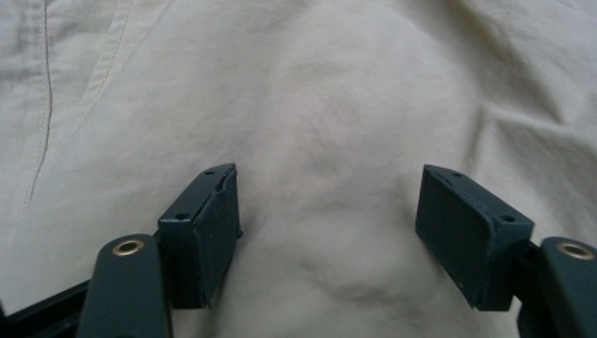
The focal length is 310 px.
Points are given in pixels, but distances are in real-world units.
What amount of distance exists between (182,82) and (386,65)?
0.09 metres

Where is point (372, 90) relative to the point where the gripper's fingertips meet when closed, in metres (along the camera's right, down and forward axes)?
(0.023, -0.042, 0.024)

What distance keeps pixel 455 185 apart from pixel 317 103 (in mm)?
70

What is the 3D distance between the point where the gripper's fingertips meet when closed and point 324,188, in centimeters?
0.6

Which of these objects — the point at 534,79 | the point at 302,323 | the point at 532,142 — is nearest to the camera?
the point at 302,323

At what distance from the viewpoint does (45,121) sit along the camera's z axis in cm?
12.6

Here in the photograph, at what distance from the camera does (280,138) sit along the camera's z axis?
4.84 inches

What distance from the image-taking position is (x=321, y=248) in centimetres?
9.5

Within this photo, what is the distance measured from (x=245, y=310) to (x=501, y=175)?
0.325ft

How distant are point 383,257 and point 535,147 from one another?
0.236ft

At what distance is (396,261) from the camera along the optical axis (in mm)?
93

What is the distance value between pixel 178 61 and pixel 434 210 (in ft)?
0.41

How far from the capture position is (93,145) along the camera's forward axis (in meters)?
0.12

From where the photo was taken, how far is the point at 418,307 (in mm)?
91

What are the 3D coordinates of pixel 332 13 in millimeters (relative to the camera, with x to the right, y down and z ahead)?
(18, -79, 155)

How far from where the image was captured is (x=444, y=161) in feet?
0.37

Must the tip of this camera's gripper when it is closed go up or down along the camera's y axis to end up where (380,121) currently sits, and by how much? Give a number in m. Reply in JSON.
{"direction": "up", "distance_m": 0.025}

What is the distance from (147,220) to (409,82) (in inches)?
4.85

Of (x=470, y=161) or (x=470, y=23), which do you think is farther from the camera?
(x=470, y=23)

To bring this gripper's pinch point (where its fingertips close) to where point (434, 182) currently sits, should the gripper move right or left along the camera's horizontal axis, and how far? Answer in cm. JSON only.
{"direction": "right", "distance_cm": 2.9}

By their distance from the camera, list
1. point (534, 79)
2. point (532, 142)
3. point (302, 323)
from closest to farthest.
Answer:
point (302, 323)
point (532, 142)
point (534, 79)

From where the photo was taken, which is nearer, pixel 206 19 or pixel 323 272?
pixel 323 272

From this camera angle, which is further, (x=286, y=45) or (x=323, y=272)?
(x=286, y=45)

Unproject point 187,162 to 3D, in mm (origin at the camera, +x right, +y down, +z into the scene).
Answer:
(-44, -2, 122)

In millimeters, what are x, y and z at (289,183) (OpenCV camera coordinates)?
(-3, 5, 108)

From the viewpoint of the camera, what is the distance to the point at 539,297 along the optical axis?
6.1cm

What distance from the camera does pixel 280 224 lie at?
0.10 meters
